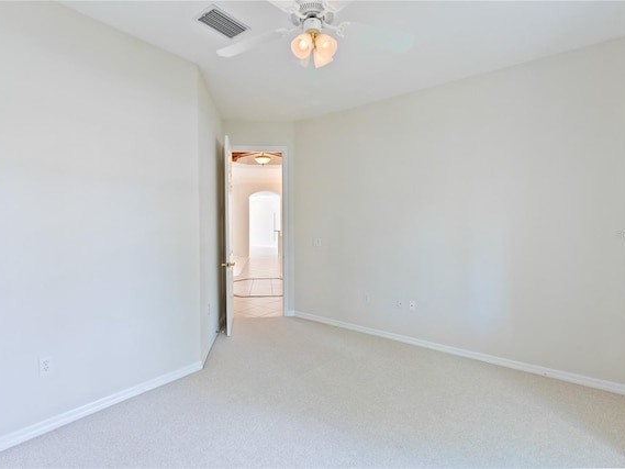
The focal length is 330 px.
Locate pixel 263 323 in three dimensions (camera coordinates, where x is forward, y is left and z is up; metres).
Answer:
(4.19, 0.64, -1.15)

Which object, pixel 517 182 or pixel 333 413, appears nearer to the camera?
pixel 333 413

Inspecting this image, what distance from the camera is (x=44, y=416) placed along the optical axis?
198 centimetres

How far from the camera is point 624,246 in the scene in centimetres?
249

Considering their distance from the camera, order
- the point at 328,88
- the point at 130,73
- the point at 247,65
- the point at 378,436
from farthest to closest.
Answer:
the point at 328,88 > the point at 247,65 > the point at 130,73 > the point at 378,436

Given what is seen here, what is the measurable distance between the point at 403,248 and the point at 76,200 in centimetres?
299

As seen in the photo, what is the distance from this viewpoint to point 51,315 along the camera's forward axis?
78.6 inches

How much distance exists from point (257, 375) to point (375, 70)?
2877 mm

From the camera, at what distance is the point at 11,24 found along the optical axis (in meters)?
1.80

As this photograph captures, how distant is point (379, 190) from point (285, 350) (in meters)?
2.05

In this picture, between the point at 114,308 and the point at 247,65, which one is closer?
the point at 114,308

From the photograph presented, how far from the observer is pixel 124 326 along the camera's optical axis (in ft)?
7.80

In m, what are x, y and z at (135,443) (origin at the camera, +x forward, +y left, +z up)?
(1.91, 1.05, -1.24)

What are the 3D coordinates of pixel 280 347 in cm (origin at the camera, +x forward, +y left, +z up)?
(340, 34, -119)

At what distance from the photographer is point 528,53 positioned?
2662 millimetres

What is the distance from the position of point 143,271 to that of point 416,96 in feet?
10.2

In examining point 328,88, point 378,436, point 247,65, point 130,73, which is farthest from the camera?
point 328,88

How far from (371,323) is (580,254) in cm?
209

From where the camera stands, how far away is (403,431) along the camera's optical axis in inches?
81.0

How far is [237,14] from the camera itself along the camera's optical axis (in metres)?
2.09

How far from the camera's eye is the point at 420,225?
3480 millimetres

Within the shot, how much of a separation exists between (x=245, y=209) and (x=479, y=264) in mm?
8772

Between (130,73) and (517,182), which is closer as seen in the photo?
(130,73)
